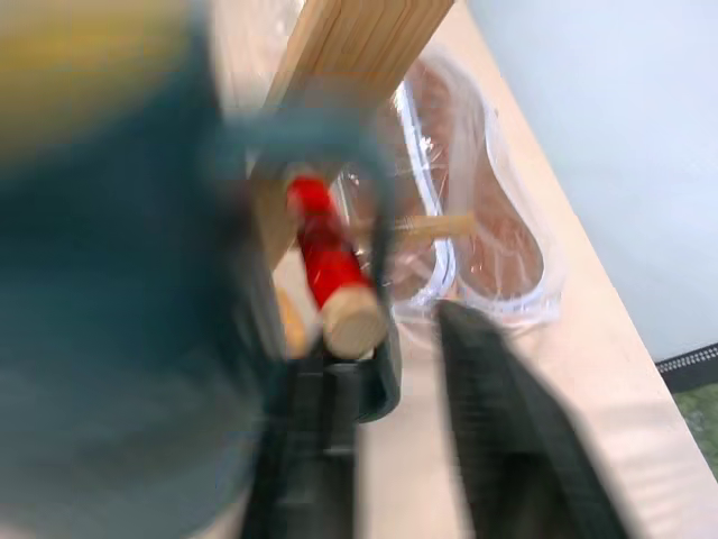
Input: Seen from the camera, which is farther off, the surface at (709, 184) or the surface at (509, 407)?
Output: The surface at (709, 184).
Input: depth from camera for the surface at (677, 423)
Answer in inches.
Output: 13.2 in.
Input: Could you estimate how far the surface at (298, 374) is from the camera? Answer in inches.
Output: 2.6 in.
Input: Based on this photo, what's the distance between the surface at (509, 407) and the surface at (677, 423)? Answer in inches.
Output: 14.2 in.
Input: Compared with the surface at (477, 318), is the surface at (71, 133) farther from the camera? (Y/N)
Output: N.
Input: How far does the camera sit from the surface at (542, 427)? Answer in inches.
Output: 2.5 in.
